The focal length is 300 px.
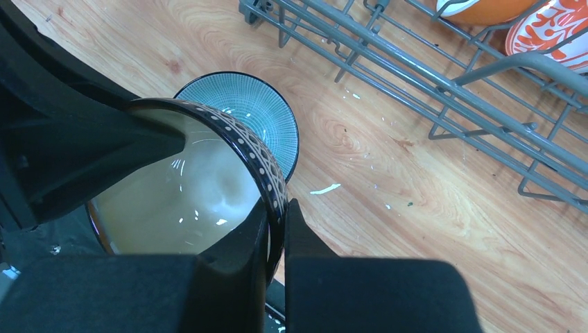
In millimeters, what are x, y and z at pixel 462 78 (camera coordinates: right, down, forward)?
(95, -48, 164)

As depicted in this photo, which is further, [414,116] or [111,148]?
[414,116]

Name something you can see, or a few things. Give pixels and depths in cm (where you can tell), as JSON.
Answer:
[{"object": "dish rack", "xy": [416, 56]}, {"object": "dark-rimmed beige bowl", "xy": [180, 201], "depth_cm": 18.1}, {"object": "teal bowl", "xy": [260, 112], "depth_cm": 25.9}]

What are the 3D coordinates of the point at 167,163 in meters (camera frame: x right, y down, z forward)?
(-0.073, -0.001, 0.175)

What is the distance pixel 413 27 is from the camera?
1.067 ft

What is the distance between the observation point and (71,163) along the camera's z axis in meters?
0.125

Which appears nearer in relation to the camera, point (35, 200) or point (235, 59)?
point (35, 200)

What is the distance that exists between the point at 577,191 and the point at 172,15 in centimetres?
49.0

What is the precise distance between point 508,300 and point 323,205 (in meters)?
0.238

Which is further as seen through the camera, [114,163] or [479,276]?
[479,276]

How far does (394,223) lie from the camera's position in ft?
1.075

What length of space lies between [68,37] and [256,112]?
22.9cm

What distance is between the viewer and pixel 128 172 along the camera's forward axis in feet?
0.510

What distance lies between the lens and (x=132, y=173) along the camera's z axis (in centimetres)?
16.5

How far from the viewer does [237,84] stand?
24.3 cm

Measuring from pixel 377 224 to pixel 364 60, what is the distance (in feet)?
0.591

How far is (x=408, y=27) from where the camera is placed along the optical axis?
0.325 m

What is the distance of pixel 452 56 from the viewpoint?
327 millimetres
